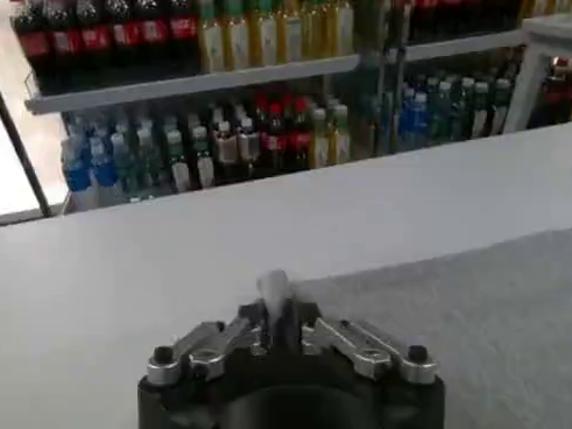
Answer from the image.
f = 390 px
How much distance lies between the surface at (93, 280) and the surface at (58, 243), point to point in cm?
6.6 cm
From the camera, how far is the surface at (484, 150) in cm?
40.1 cm
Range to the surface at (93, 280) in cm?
25.7 cm
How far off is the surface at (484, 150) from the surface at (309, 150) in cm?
82.8 cm
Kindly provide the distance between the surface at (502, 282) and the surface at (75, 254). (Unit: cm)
29.6 cm
